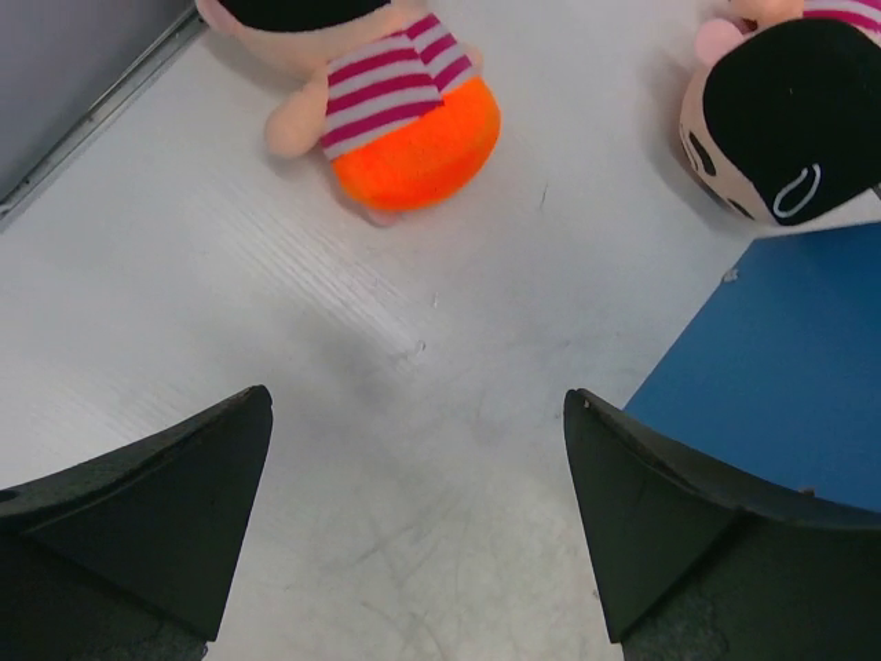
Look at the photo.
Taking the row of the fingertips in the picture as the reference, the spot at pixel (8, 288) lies above it.
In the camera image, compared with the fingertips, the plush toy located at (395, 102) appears higher.
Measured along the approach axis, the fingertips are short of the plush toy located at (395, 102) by 14 cm.
